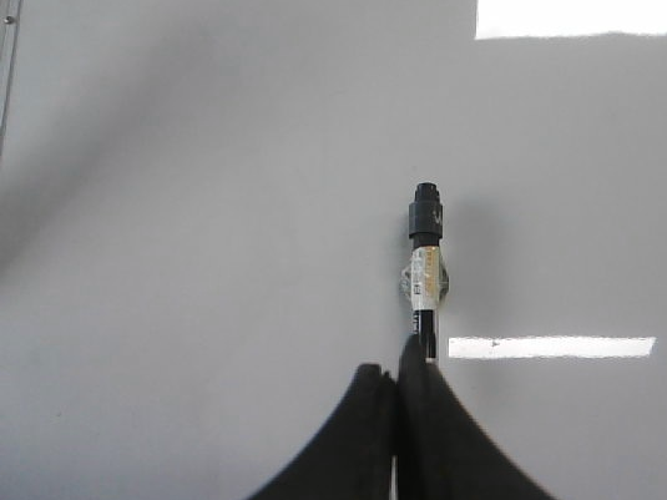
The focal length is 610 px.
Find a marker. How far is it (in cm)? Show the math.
Location: (428, 273)
Edge pixels: (409, 273), (445, 273)
Span in the image = 445 - 409 = 36 px
Actual span ≈ 2.2 cm
Depth = focal length · actual span / span in the image = 610 · 2.2 / 36 = 37.3 cm
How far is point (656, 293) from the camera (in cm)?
38.3
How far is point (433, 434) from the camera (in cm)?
8.9
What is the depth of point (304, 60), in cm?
42.2
